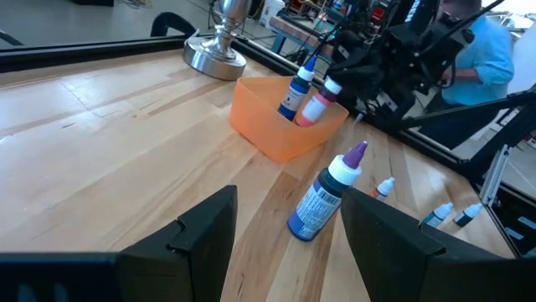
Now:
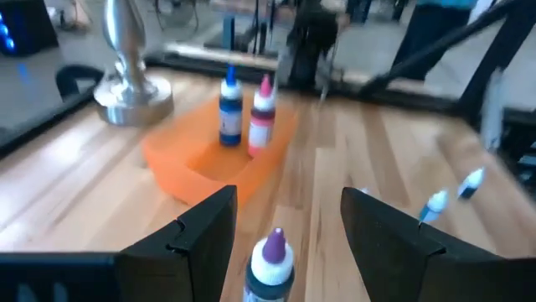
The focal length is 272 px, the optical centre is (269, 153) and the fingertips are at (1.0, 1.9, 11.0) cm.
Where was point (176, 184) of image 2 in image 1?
[247, 122]
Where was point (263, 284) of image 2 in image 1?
[336, 181]
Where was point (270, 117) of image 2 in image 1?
[331, 102]
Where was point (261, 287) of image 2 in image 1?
[334, 183]
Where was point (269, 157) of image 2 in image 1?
[317, 133]
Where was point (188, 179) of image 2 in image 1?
[264, 119]
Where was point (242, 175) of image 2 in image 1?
[302, 132]
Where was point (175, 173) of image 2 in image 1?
[254, 111]
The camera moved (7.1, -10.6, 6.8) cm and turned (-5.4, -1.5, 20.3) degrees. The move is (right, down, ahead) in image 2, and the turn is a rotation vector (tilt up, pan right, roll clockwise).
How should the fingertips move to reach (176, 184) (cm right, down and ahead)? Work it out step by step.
Same point in image 1: (247, 122)
Lens distortion: small
Without the rotation = (247, 122) rotated by (5.4, 1.5, -20.3) degrees = (240, 105)
Parallax in y = 105 − 184 = -79 px
Pixels from centre = 105 − 153 = -48 px
Depth = (focal length × move down − pixels from centre × move ahead) ÷ parallax = (272 × (-10.6) − (-48) × 6.8) ÷ (-79) = (-2883.2 − (-326.4)) ÷ (-79) = -2556.8 ÷ (-79) = 32.4 cm
Right of the camera = (x − centre x) × depth ÷ focal length = (176 − 269) × 32.4 ÷ 272 = -11.1 cm
Down from the camera = (y − centre y) × depth ÷ focal length = (184 − 153) × 32.4 ÷ 272 = 3.7 cm
Offset = (right, down, depth) − fingertips = (-11.1, 3.7, 32.4) − (1.0, 1.9, 11.0) = (-12.1, 1.8, 21.4) cm
If I closed now, would that point be between the fingertips? no
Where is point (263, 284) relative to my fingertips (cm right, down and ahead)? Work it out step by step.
Same point in image 1: (336, 181)
Lens distortion: small
Without the rotation = (336, 181) rotated by (5.4, 1.5, -20.3) degrees = (344, 130)
Parallax in y = 130 − 284 = -154 px
Pixels from centre = 130 − 153 = -23 px
Depth = (focal length × move down − pixels from centre × move ahead) ÷ parallax = (272 × (-10.6) − (-23) × 6.8) ÷ (-154) = (-2883.2 − (-156.4)) ÷ (-154) = -2726.8 ÷ (-154) = 17.7 cm
Right of the camera = (x − centre x) × depth ÷ focal length = (263 − 269) × 17.7 ÷ 272 = -0.4 cm
Down from the camera = (y − centre y) × depth ÷ focal length = (284 − 153) × 17.7 ÷ 272 = 8.5 cm
Offset = (right, down, depth) − fingertips = (-0.4, 8.5, 17.7) − (1.0, 1.9, 11.0) = (-1.4, 6.6, 6.7) cm
If I closed now, would that point be between the fingertips? no
